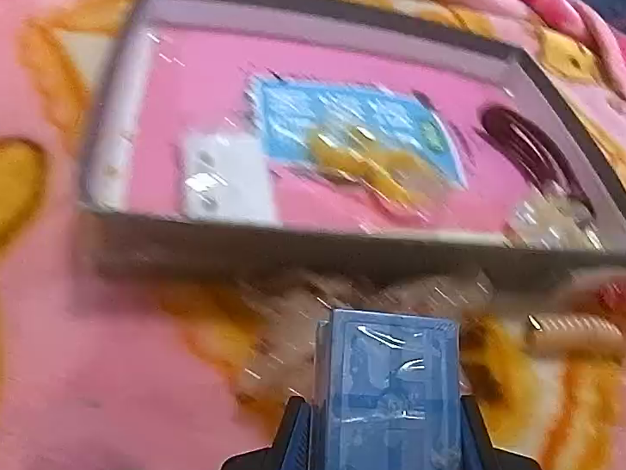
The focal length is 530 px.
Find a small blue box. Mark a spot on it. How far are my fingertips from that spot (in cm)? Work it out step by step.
Where the fingertips would meet: pixel (378, 425), depth ≈ 13.1 cm
Small blue box: pixel (386, 420), depth ≈ 10.1 cm
Forward = object depth − fingertip depth = 10.1 − 13.1 = -3.0 cm
Right of the fingertips ≈ 0.2 cm
Down from the fingertips ≈ -0.9 cm
Total distance = √(forward² + right² + down²) = √((-3.0)² + 0.2² + (-0.9)²) = 3.1 cm
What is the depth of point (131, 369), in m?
0.175
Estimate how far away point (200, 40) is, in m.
0.313
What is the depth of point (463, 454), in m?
0.096
